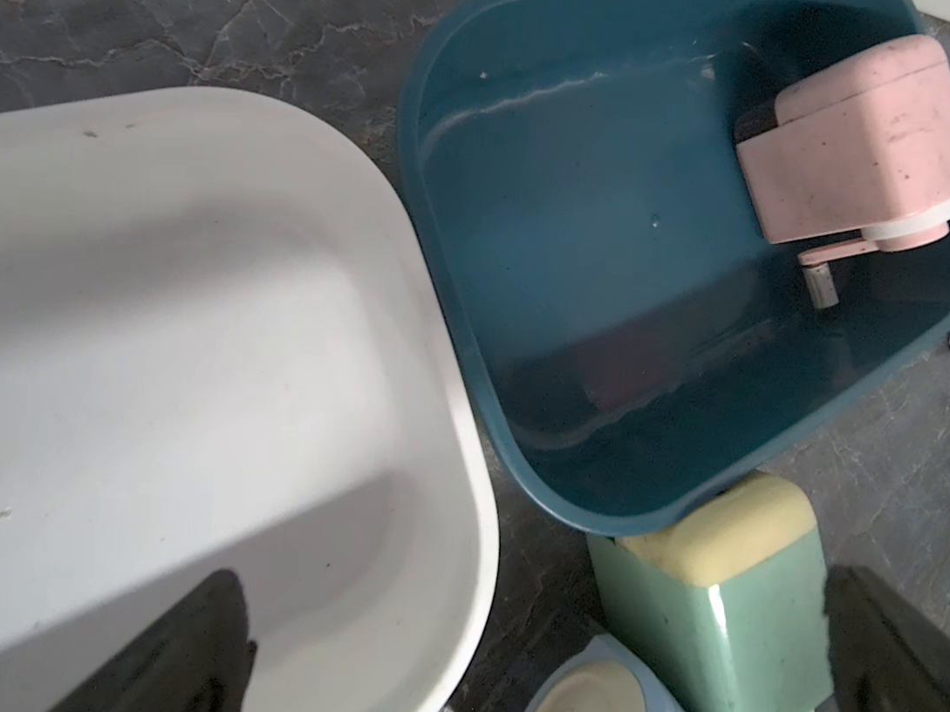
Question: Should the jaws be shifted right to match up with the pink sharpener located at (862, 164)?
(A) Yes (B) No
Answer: (A)

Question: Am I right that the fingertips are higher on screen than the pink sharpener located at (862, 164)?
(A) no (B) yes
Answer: (A)

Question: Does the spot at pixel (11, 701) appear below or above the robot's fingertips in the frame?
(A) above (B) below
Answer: (B)

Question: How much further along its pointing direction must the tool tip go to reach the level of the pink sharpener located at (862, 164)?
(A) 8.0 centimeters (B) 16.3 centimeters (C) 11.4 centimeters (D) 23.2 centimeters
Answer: (B)

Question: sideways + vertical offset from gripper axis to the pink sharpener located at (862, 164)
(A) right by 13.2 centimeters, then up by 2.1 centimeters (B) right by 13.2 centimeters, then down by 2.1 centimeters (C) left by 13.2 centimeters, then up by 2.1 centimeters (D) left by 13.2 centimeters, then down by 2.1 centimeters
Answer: (A)

